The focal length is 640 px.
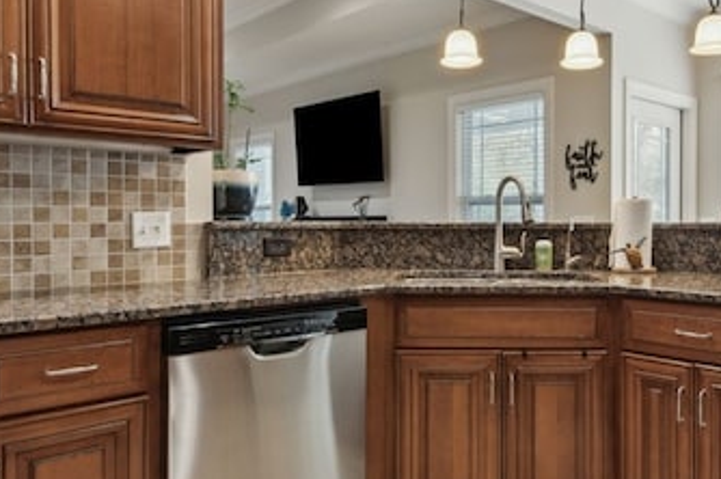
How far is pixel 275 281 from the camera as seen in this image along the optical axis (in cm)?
239

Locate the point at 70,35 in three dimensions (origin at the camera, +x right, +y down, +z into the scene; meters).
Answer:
(-0.76, -0.56, 1.87)

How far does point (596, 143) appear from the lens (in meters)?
3.99

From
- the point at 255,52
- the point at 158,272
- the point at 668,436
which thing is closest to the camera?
the point at 668,436

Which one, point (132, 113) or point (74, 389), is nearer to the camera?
point (74, 389)

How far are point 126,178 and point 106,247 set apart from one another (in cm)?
24

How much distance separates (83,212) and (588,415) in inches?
70.2

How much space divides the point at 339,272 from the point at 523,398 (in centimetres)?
92

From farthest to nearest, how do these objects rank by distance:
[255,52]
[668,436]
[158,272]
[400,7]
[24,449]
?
[255,52] > [400,7] > [158,272] > [668,436] > [24,449]

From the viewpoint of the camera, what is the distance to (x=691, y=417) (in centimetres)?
187

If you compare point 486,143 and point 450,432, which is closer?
point 450,432

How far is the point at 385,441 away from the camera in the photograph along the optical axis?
2.24 meters

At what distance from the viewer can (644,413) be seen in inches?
78.9

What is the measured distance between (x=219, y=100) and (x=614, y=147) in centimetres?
273

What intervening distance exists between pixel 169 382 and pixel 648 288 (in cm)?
143

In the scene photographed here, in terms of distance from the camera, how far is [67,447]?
1.67 m

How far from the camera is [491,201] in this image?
16.1ft

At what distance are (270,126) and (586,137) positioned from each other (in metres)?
4.19

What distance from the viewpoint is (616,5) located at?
3823 millimetres

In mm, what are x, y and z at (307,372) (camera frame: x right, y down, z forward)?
(-143, 399, 2031)

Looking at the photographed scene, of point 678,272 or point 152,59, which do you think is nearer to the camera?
point 152,59

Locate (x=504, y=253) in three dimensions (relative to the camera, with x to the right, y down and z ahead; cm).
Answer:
(62, 6, 266)

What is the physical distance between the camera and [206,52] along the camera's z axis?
2.09 metres
